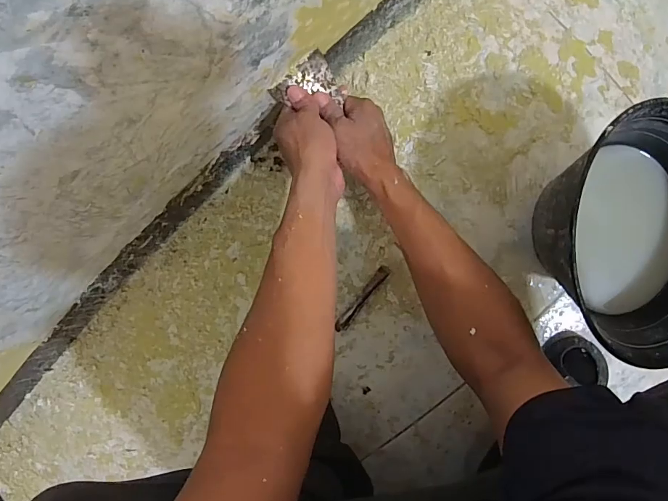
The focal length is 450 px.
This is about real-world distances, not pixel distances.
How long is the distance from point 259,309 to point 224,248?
0.261m

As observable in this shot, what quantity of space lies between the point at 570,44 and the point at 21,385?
3.422 feet

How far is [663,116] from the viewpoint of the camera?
0.317 metres

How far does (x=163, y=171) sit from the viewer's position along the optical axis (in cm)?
42.5

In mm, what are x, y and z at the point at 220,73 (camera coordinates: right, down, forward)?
(-94, -149, 346)

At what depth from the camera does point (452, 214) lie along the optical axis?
560mm

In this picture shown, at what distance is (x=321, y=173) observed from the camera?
40.6 cm

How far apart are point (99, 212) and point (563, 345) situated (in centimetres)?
58.4

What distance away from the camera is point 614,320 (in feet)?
1.359

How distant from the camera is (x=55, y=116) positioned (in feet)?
0.762

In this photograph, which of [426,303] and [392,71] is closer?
[426,303]

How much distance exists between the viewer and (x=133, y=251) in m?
0.548

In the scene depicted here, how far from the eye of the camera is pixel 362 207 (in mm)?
574

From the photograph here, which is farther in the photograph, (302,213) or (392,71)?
(392,71)

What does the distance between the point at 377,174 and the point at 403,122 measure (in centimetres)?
14.5

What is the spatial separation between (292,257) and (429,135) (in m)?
0.284

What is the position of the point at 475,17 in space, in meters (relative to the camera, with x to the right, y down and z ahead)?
(0.201, -0.313, 0.528)

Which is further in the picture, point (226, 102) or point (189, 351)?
point (189, 351)

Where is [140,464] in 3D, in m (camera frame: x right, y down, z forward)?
(-0.325, 0.381, 0.657)

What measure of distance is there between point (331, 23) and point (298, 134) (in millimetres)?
125

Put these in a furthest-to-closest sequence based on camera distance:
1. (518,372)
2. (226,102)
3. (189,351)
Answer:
(189,351), (226,102), (518,372)

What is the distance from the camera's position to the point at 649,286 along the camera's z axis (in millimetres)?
411

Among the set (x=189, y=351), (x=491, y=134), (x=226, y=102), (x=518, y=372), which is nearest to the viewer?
(x=518, y=372)
